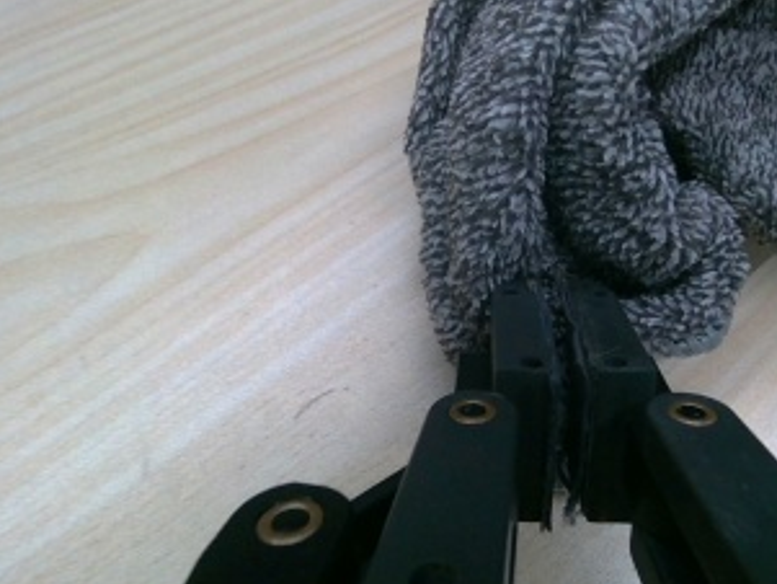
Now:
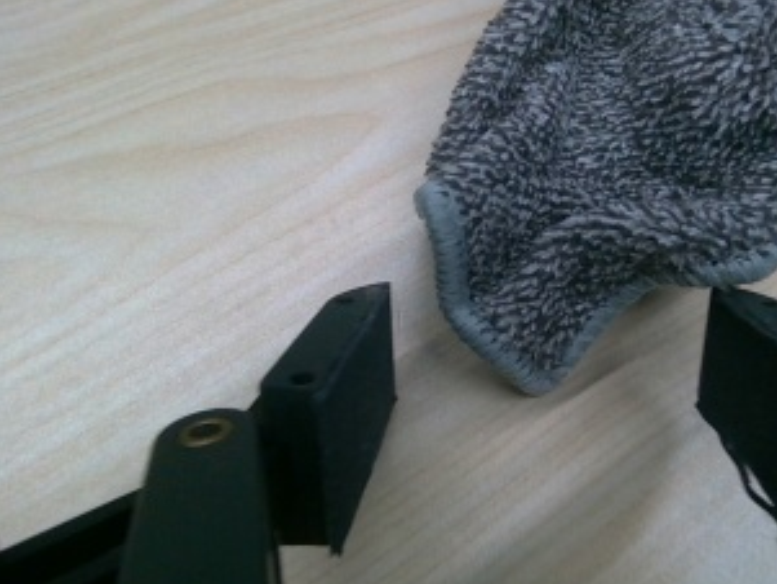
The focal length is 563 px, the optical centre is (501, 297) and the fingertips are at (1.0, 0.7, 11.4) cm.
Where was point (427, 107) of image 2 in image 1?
[202, 216]
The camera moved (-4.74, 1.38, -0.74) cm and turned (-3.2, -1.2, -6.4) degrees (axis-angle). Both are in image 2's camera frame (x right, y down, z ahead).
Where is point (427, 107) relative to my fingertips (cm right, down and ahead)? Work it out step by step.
In image 1: (202, 216)
Lens distortion: small
Without the rotation = (202, 216) rotated by (3.2, 1.2, 6.4) degrees = (226, 152)
Shift in x = 226 - 427 = -201 px
Pixels from centre = 226 - 501 = -275 px
Depth = (focal length * move right - pixels from centre * move ahead) / shift = (563 * (-4.74) - (-275) * (-0.74)) / (-201) = (-2668.62 - 203.5) / (-201) = -2872.12 / (-201) = 14.3 cm
Right of the camera = (x - centre x) * depth / focal length = (427 - 501) * 14.3 / 563 = -1.9 cm
Down from the camera = (y - centre y) * depth / focal length = (107 - 297) * 14.3 / 563 = -4.8 cm
Offset = (right, down, depth) - fingertips = (-1.9, -4.8, 14.3) - (1.0, 0.7, 11.4) = (-2.9, -5.5, 2.9) cm
If I closed now, would that point be between the fingertips? no
